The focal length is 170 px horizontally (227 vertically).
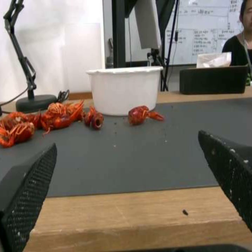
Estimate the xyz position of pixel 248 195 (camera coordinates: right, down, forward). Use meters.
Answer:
(0.056, 0.024, 0.082)

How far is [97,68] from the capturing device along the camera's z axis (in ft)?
2.337

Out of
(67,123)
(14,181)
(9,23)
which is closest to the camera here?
(14,181)

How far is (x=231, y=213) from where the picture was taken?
6.57 inches

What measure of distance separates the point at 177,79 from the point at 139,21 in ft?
4.718

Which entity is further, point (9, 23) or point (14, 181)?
point (9, 23)

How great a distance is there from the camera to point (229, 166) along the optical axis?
0.094 metres

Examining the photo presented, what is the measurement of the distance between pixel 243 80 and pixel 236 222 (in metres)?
0.648

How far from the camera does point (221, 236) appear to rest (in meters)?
0.162

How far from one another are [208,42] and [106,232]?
2844mm

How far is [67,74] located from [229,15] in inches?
104.27

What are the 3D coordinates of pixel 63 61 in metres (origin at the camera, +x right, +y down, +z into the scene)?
(-0.273, -0.211, 0.730)

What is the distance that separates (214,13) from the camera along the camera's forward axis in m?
2.465

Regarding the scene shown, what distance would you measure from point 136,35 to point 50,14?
1924 millimetres

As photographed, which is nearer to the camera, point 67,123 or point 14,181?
point 14,181

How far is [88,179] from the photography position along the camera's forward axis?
0.216m

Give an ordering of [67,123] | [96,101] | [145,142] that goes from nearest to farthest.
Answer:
[145,142], [67,123], [96,101]

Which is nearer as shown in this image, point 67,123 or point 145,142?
point 145,142

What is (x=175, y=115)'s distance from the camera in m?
0.452

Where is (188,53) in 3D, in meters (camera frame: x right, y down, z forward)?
(0.888, -0.788, 2.543)

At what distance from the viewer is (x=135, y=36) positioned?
2452 millimetres

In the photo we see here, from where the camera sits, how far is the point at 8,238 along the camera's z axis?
6.4 centimetres
